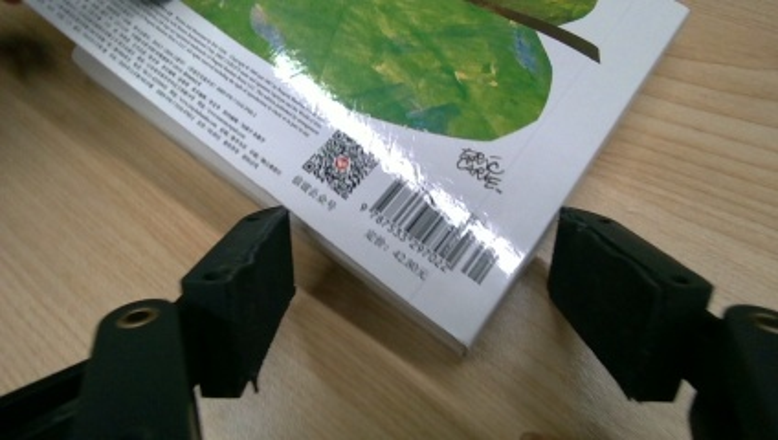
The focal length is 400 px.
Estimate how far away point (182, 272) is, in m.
0.12
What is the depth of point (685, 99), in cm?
12.7
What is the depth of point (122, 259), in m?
0.12
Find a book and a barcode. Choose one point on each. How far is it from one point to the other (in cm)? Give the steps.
Book: pixel (411, 118), depth: about 10.9 cm
Barcode: pixel (404, 206), depth: about 10.1 cm
Difference in the image plane: about 2.4 cm
Depth difference = 10.9 - 10.1 = 0.8 cm
Distance = sqrt(difference in the image plane^2 + depth difference^2) = sqrt(2.4^2 + 0.8^2) = 2.5 cm
